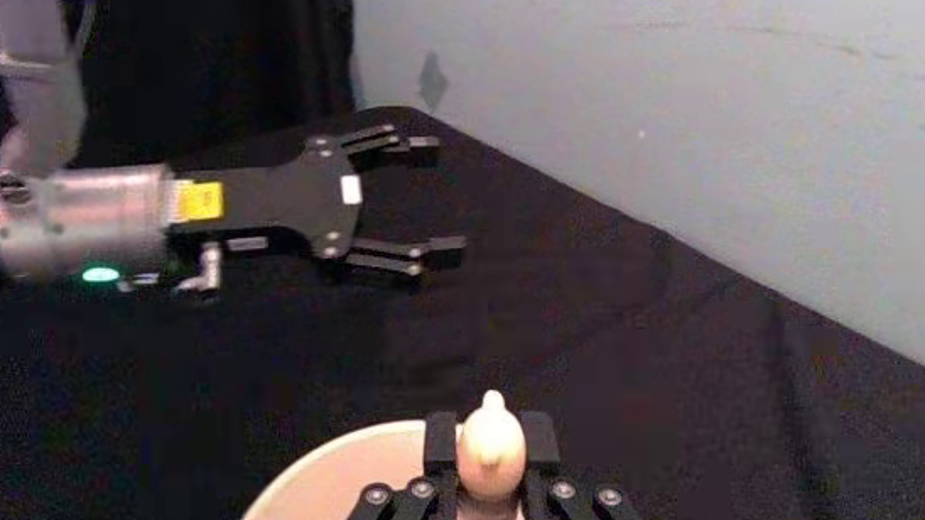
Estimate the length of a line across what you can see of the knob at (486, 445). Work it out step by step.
Physical size: about 1.4 cm
Edges: (458, 445), (525, 445)
Apparent size = 525 - 458 = 67 px
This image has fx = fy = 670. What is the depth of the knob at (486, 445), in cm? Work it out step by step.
Distance from the camera = focal length * physical size / apparent size = 670 * 1.4 / 67 = 14.0 cm
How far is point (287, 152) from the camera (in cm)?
75.2
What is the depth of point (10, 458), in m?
0.371
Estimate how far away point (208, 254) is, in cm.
33.0
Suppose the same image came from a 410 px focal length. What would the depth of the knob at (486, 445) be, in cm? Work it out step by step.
Distance from the camera = focal length * physical size / apparent size = 410 * 1.4 / 67 = 8.6 cm
